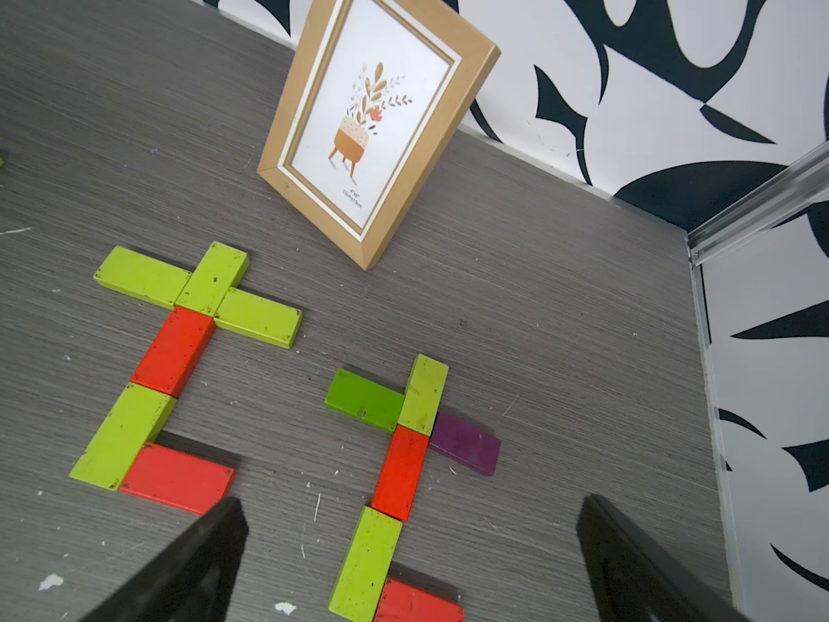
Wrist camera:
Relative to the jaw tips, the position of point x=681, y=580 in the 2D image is lower.
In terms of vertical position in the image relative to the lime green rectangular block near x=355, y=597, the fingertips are further up.
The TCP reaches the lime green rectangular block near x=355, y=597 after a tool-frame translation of 42mm left, 169mm down and 64mm forward.
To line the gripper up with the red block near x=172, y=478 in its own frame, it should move 162mm left and 104mm down.
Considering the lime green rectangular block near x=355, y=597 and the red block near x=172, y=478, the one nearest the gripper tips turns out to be the lime green rectangular block.
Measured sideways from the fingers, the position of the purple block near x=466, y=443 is 37mm right.
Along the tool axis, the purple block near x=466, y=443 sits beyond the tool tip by 148mm.
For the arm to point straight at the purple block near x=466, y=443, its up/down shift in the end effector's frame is 128mm down.
